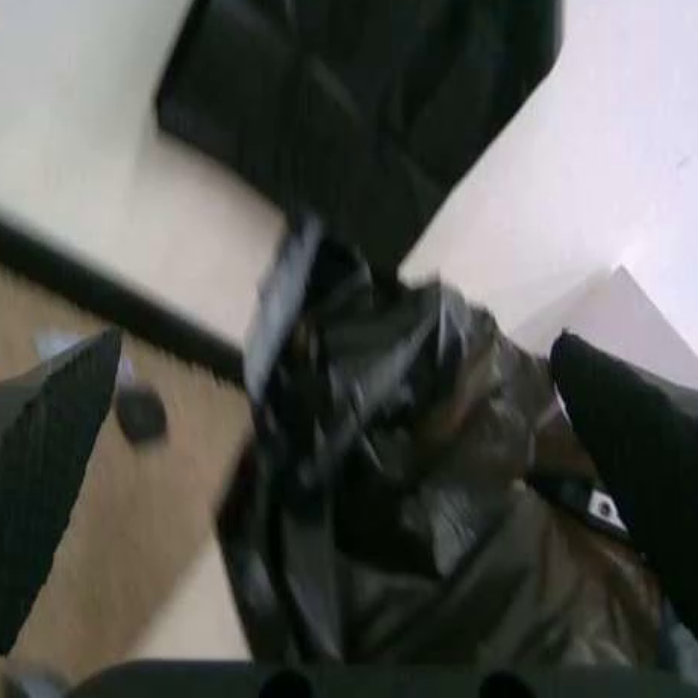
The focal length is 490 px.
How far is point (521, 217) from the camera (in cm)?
63.8
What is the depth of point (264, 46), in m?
0.429
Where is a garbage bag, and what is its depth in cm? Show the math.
Pixel: (350, 91)
Edge pixels: (158, 119), (507, 119)
Apparent size = 507 - 158 = 349 px
Actual size ≈ 35.0 cm
Depth = focal length * actual size / apparent size = 490 * 35.0 / 349 = 49.1 cm
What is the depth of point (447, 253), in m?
0.644
